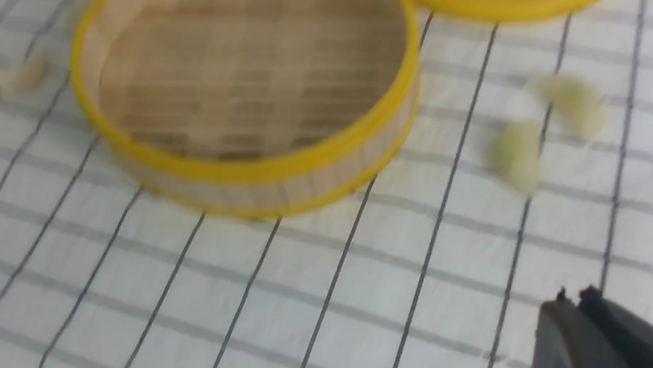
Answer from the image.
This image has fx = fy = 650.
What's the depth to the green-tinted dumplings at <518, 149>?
40 centimeters

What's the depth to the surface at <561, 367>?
9 centimeters

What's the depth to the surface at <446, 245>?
39 centimeters

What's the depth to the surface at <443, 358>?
36 centimeters

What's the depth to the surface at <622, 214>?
40 centimeters

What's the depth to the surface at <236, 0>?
49 centimeters

